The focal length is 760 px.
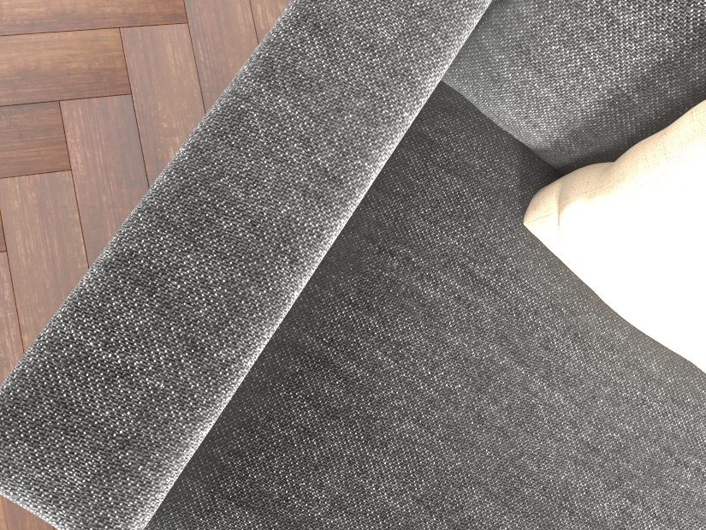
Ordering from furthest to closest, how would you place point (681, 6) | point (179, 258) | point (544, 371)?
point (544, 371)
point (681, 6)
point (179, 258)

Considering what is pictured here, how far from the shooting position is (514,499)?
115 cm

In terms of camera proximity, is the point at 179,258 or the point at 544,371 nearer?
the point at 179,258

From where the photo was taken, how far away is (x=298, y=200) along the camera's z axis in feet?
2.76

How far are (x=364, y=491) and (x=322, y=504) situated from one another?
0.21 ft

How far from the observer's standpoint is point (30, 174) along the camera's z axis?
1.38 m

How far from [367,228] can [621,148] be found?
39 cm

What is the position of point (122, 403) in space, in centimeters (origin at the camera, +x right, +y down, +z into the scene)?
(-23, 14, 75)

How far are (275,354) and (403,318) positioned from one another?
20cm

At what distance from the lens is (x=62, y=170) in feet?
4.59

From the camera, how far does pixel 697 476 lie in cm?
126

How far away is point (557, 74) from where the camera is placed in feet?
3.64

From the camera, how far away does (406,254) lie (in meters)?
1.17

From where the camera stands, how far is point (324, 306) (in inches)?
44.4

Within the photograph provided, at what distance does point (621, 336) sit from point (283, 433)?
583 mm

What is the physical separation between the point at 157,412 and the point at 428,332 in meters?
0.50

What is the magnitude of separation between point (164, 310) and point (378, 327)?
426 mm

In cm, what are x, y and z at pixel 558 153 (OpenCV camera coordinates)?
(32, -17, 122)

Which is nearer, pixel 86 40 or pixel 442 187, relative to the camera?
pixel 442 187

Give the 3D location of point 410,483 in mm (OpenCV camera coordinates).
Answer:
(83, 317, 1098)

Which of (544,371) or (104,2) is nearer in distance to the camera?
(544,371)

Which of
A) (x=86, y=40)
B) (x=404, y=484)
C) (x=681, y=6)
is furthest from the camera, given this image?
(x=86, y=40)

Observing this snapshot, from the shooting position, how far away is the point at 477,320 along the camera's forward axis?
3.87ft
